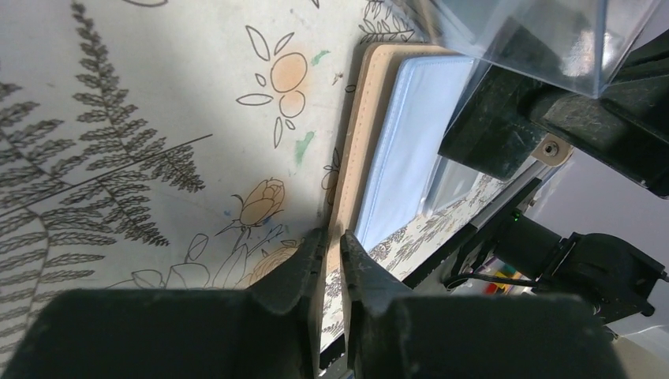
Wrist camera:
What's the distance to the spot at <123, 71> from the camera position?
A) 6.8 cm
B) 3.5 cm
A
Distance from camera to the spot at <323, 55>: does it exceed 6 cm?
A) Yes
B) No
A
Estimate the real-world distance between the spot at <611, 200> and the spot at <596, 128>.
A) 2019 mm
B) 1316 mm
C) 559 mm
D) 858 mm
C
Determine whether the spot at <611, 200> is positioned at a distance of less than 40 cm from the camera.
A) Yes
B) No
B
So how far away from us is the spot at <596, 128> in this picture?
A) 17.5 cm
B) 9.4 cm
A
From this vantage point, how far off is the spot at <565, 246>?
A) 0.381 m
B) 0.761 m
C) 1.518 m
A
